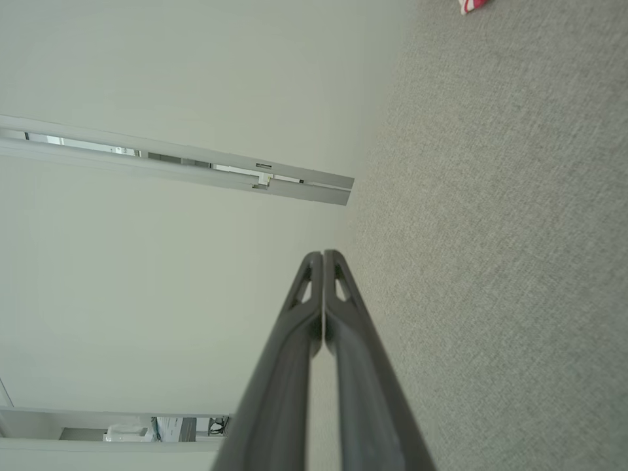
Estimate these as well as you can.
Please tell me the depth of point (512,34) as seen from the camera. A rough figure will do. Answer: Estimated at 185 mm.
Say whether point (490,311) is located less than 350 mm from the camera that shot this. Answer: yes
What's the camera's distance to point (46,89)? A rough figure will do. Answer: Estimated at 616 mm.
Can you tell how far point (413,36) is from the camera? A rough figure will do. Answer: Close to 329 mm.
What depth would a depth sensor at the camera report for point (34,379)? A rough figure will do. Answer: About 1047 mm from the camera.
